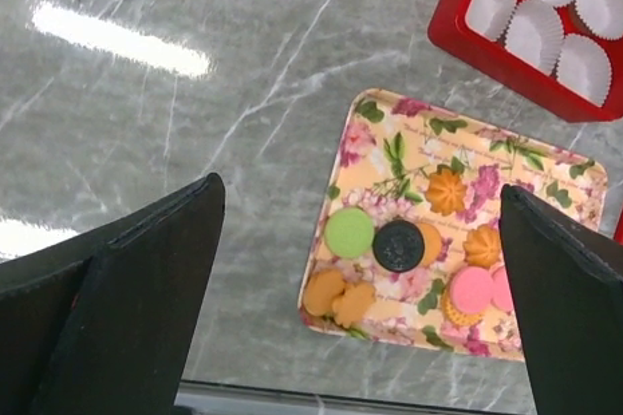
The correct sideways move for the gripper to avoid the round green disc at (x=349, y=230) is to the right.
The position of the black disc at (x=399, y=244), relative to the round green disc at (x=349, y=230) in the camera's left/right, up/down and forward/back directions, is 4.4 cm right, 1.3 cm down and 0.5 cm forward.
The floral rectangular tray at (x=399, y=139) is, relative to the gripper in this image, on the right.
The way the floral rectangular tray at (x=399, y=139) must go, vertically in the frame, to land at the round green disc at (x=349, y=230) is down.
